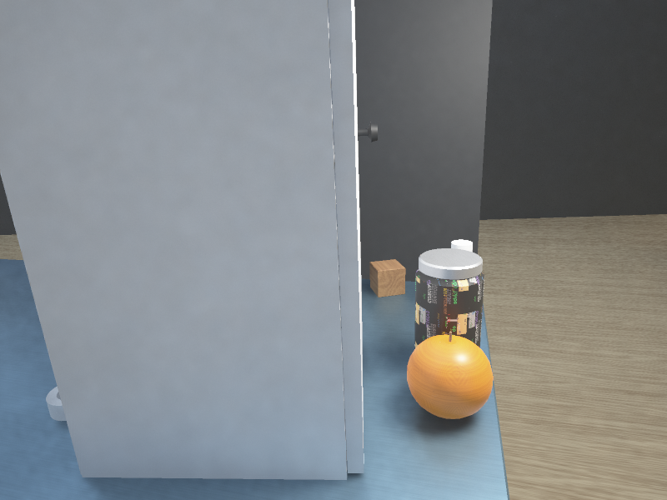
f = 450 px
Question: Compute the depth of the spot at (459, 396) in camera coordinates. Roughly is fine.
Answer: ~410 mm

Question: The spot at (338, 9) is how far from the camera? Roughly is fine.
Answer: ~274 mm

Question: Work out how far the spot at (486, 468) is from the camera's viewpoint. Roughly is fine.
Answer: ~385 mm

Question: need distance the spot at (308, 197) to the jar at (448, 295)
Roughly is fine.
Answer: ~230 mm

